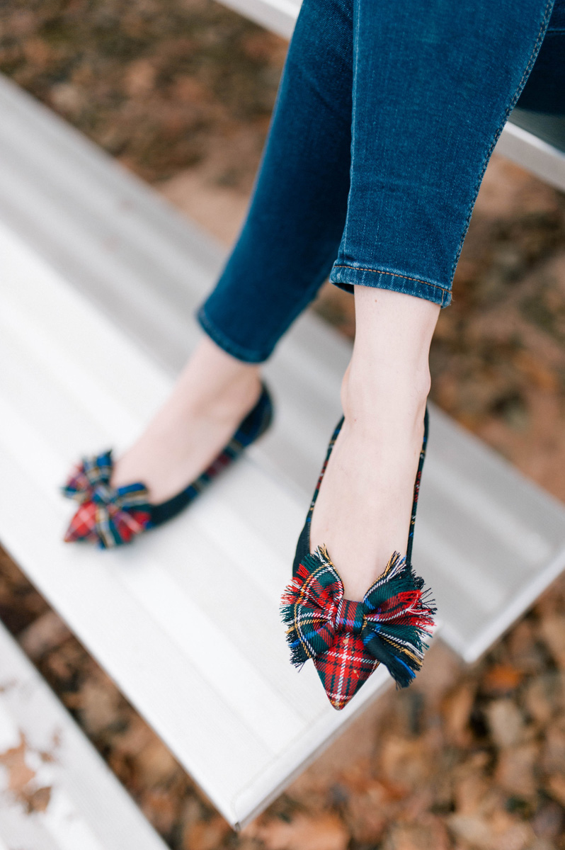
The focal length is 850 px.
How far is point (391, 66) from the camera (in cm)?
61.7
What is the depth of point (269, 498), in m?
0.930
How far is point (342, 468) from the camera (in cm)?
68.3
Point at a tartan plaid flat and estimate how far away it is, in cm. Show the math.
Pixel: (352, 621)
Edges: (343, 420), (345, 705)
Apparent size = √((345 - 343)² + (705 - 420)²) = 285 px
Physical size ≈ 22.0 cm
Distance from the camera = focal length · physical size / apparent size = 850 · 22.0 / 285 = 65.6 cm
